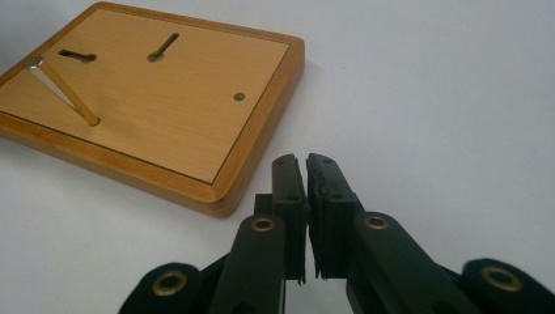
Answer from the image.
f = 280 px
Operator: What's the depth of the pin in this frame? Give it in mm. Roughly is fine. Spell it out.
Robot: One hundred thirty-six millimetres
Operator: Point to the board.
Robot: column 164, row 118
